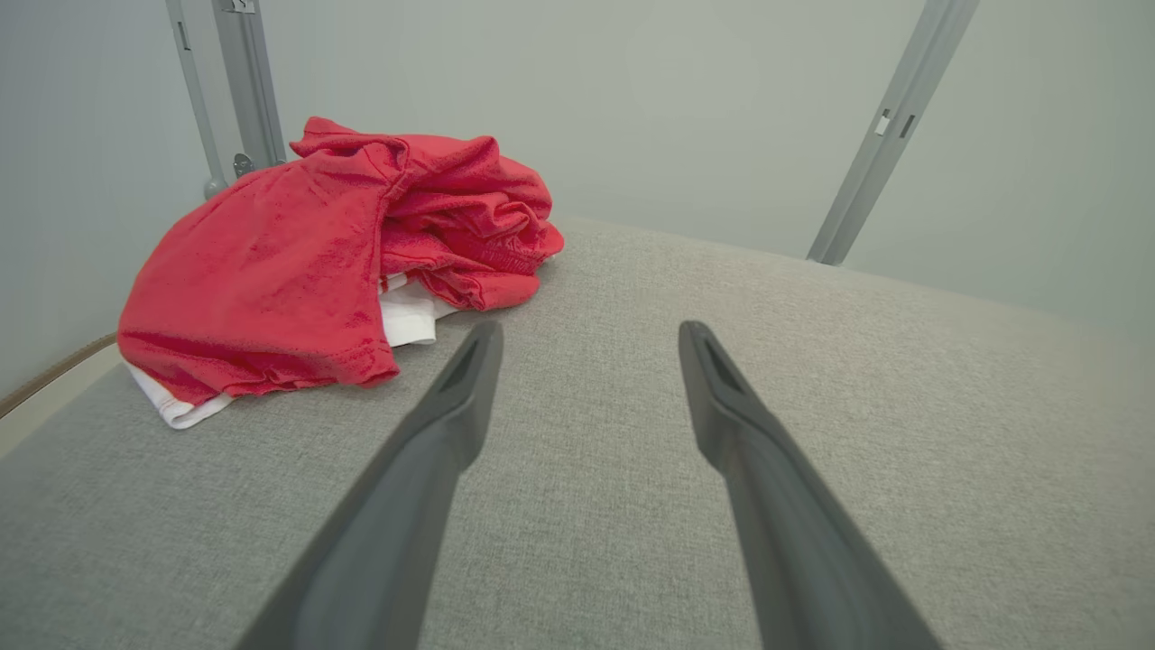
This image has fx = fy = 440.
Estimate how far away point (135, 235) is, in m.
0.564
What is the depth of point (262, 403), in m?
0.221
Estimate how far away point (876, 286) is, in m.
0.436
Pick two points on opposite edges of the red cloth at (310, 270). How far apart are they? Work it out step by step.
Real span ~ 22.8 cm
Edge pixels: (141, 368), (507, 158)
Span in pixels = sqrt((507 - 141)**2 + (368 - 158)**2) = 422 px
